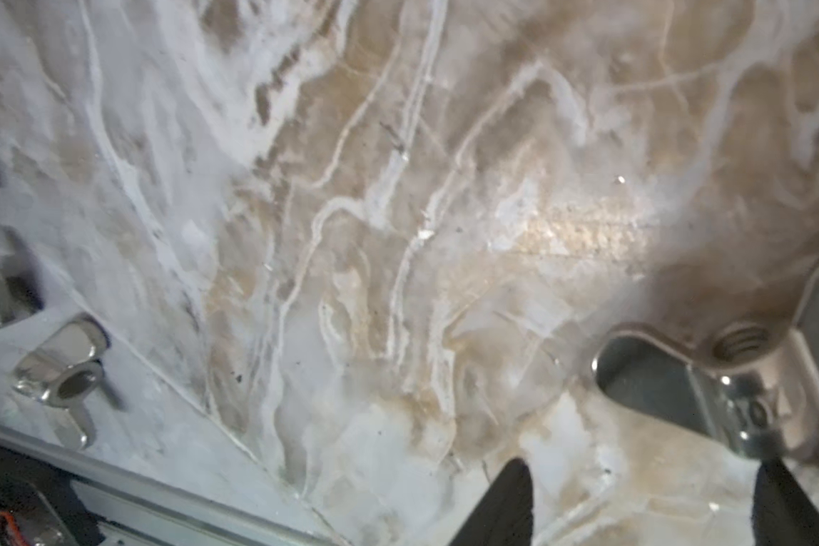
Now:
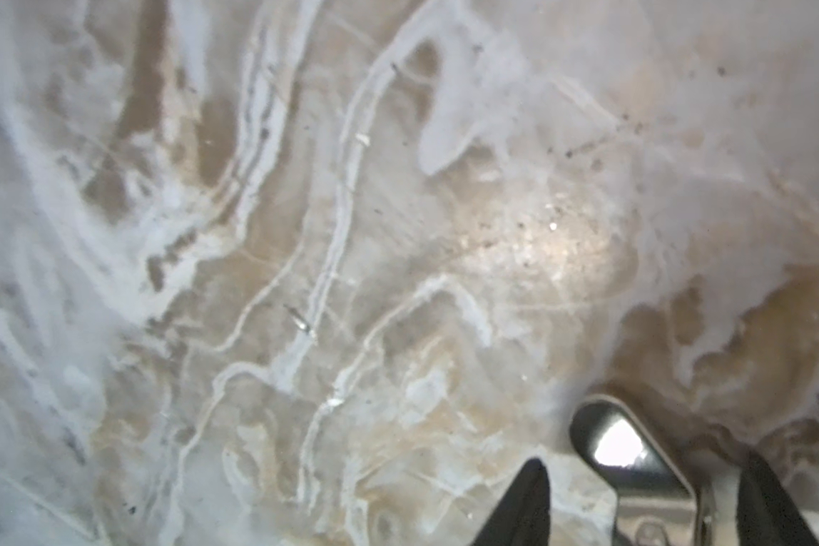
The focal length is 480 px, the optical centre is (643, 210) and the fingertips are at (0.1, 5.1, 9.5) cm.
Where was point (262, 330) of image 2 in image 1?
[358, 156]
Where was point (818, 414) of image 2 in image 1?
out of view
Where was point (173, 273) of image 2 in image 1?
[278, 100]
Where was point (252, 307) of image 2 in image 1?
[349, 129]
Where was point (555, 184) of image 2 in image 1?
out of view
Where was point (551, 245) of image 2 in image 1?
[657, 2]
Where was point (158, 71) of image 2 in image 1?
out of view
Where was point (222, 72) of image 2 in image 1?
out of view
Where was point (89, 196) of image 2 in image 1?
[206, 24]
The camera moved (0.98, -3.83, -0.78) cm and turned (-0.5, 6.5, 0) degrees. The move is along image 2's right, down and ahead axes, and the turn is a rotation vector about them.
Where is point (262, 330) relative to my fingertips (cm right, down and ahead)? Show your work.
Same point in image 1: (358, 156)
Lens distortion: small
With the camera's turn undone = (358, 156) rotated by (0.5, -6.5, 0) degrees = (278, 147)
Parallax in y = 147 − 330 = -183 px
Pixels from centre = 147 − 210 = -63 px
Depth = (focal length × move down − pixels from centre × move ahead) / parallax = (480 × (-3.83) − (-63) × (-0.78)) / (-183) = (-1838.4 − 49.14) / (-183) = -1887.54 / (-183) = 10.3 cm
Right of the camera ≈ -8.2 cm
Down from the camera ≈ 2.4 cm
Offset = (right, down, depth) − fingertips = (-8.2, 2.4, 10.3) − (0.1, 5.1, 9.5) = (-8.3, -2.7, 0.8) cm
Would the fingertips close on that exact spot? no
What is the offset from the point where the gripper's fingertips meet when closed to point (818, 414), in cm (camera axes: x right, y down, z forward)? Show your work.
Same point in image 1: out of view, so can't triangulate
Estimated depth ≈ 8.7 cm
Right of the camera ≈ 3.2 cm
Down from the camera ≈ 3.5 cm
Offset = (right, down, depth) − fingertips = (3.2, 3.5, 8.7) − (0.1, 5.1, 9.5) = (3.1, -1.6, -0.8) cm
Would the fingertips close on that exact spot? no
